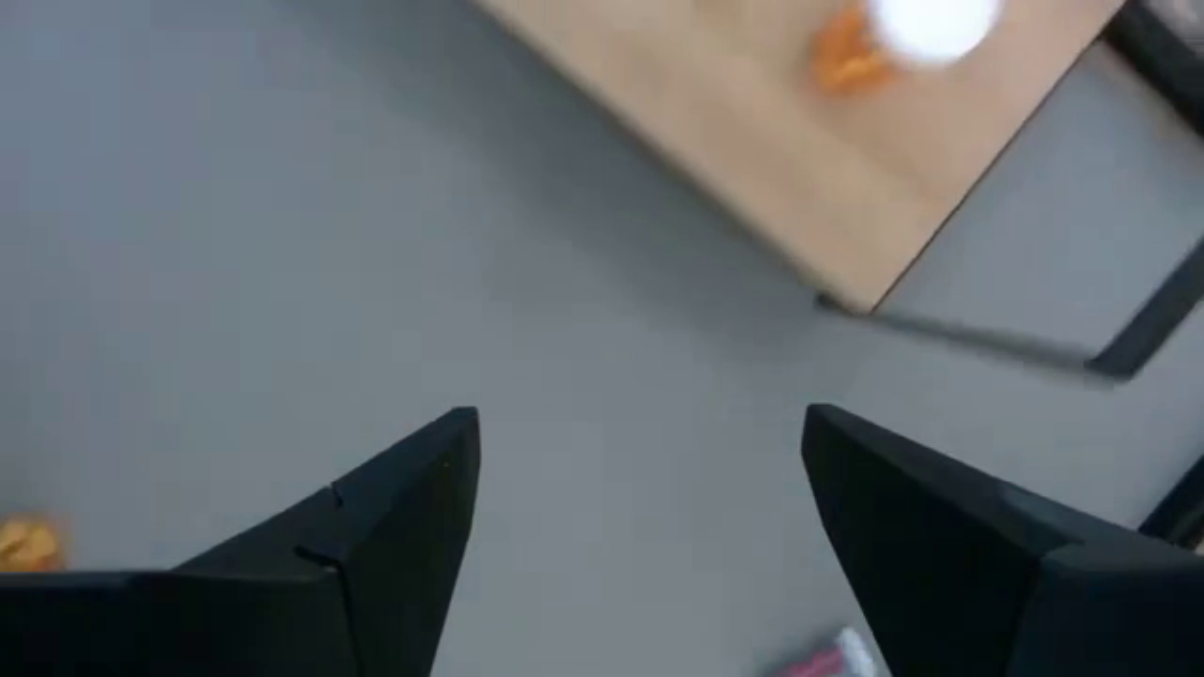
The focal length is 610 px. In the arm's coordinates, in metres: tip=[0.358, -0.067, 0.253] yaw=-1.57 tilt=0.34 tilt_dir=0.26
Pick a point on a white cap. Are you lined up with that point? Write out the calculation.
White cap: pixel (930, 31)
Where the gripper would land: (652, 356)
Gap right in the image ~ 0.095 m
Gap up in the image ~ 0.120 m
Image right, in the arm's axes = (cos(yaw), sin(yaw)) = (cos(-1.57), sin(-1.57)) = (0.001, -1.000)
Image up, in the arm's axes = (-sin(yaw), cos(yaw)) = (1.000, 0.001)
Move = gap right * image right + gap up * image up = 0.095 * (0.001, -1.000) + 0.120 * (1.000, 0.001) = (0.120, -0.095) m
Target = tip + move = (0.358, -0.067) + (0.120, -0.095) = (0.478, -0.162) m
Distance to move = sqrt(0.120**2 + (-0.095)**2) = 0.153 m
Lined up (within 0.02 m)? 0.153 >= 0.02, so no
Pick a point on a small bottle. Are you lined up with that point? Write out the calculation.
Small bottle: pixel (885, 38)
Where the gripper would land: (652, 356)
Gap right in the image ~ 0.080 m
Gap up in the image ~ 0.118 m
Image right, in the arm's axes = (cos(yaw), sin(yaw)) = (cos(-1.57), sin(-1.57)) = (0.001, -1.000)
Image up, in the arm's axes = (-sin(yaw), cos(yaw)) = (1.000, 0.001)
Move = gap right * image right + gap up * image up = 0.080 * (0.001, -1.000) + 0.118 * (1.000, 0.001) = (0.118, -0.080) m
Target = tip + move = (0.358, -0.067) + (0.118, -0.080) = (0.476, -0.147) m
Distance to move = sqrt(0.118**2 + (-0.080)**2) = 0.143 m
Lined up (within 0.02 m)? 0.143 >= 0.02, so no
